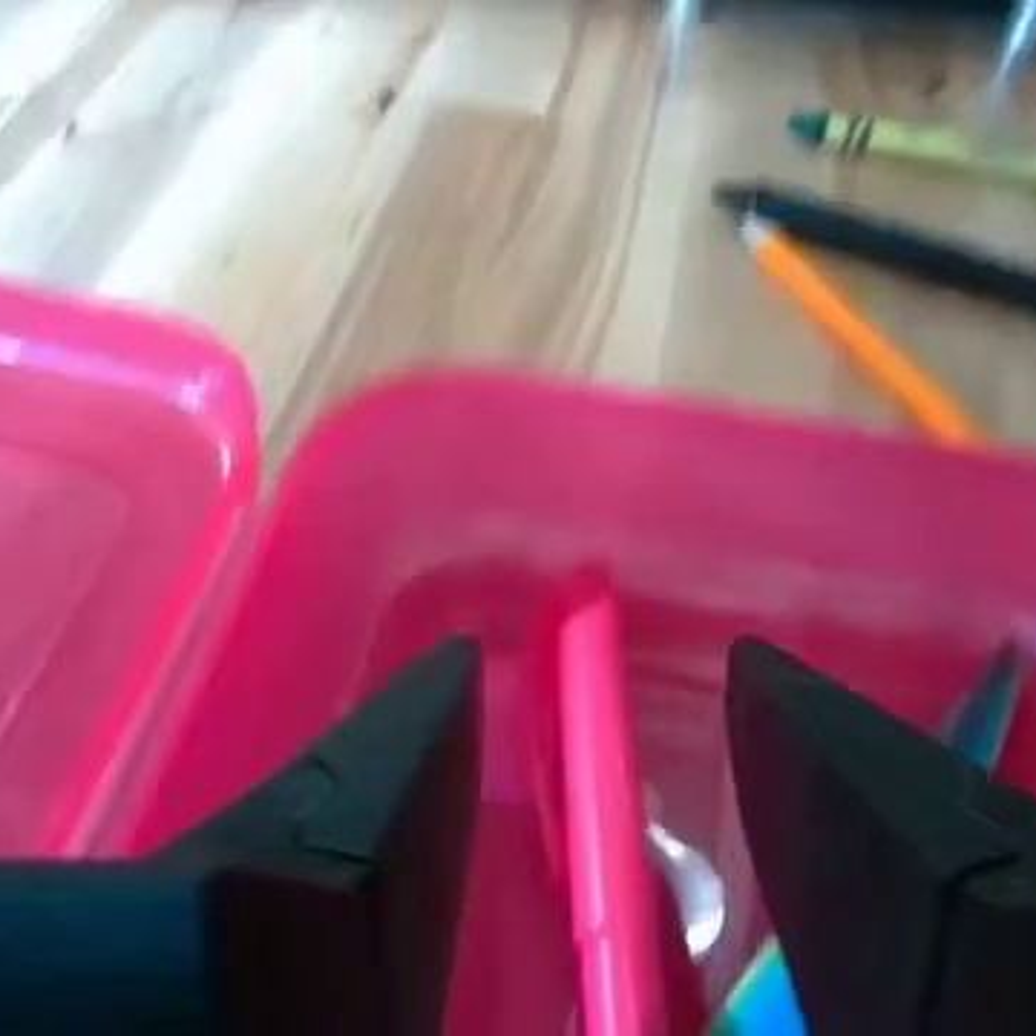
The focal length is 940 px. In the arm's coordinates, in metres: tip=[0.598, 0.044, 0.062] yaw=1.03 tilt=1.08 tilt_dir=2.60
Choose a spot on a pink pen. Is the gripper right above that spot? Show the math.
Pink pen: at (597, 778)
Spot straight below the gripper: (606, 793)
Error right in the picture ≈ -0.002 m
Error up in the picture ≈ 0.003 m
Picture right, in the arm's axes = (cos(yaw), sin(yaw)) = (cos(1.03), sin(1.03)) = (0.515, 0.857)
Picture up, in the arm's axes = (-sin(yaw), cos(yaw)) = (-0.857, 0.515)
Move = error right × picture right + error up × picture up = -0.002 × (0.515, 0.857) + 0.003 × (-0.857, 0.515) = (-0.004, 0.000) m
Goal = tip + move = (0.598, 0.044) + (-0.004, 0.000) = (0.594, 0.044) m
Distance to move = √((-0.004)² + 0.000²) = 0.004 m
Lined up (within 0.02 m)? 0.004 < 0.02, so yes
